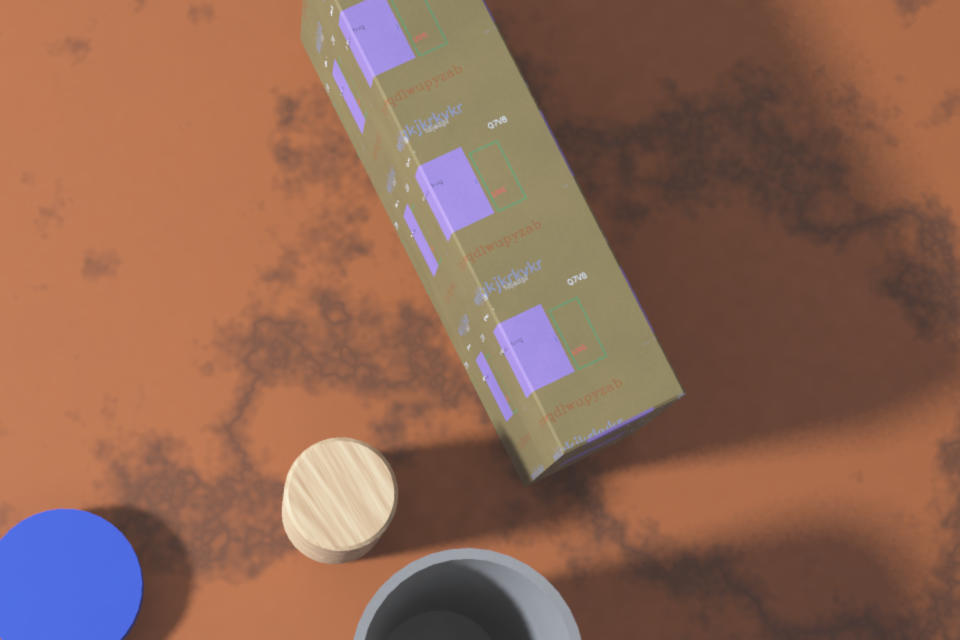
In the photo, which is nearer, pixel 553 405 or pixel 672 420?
pixel 553 405

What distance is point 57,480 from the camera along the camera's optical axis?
0.704 m

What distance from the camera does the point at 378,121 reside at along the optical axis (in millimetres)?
668

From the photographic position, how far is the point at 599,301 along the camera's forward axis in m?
0.637

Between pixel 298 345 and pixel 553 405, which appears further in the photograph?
pixel 298 345

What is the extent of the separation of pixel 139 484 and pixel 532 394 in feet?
0.493

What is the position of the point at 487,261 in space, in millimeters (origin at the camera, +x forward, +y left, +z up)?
(636, -2, 17)

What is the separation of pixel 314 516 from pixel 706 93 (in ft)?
0.696

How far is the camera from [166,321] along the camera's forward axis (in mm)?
717

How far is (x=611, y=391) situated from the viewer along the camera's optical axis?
633mm

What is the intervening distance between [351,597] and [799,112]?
227 mm

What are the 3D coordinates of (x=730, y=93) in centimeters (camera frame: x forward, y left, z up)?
(75.1, -8.7, 7.8)

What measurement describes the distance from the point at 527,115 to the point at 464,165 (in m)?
0.025

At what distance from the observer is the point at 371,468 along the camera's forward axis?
65.6 centimetres

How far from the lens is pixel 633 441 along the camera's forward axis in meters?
0.726

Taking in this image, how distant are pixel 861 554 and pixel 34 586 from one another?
10.69 inches

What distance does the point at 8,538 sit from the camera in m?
0.685

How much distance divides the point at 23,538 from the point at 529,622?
16.5 centimetres

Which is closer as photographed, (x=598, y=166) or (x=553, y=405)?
(x=553, y=405)

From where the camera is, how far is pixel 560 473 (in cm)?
72.1

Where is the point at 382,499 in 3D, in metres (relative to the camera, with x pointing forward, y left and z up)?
(0.654, 0.029, -0.054)
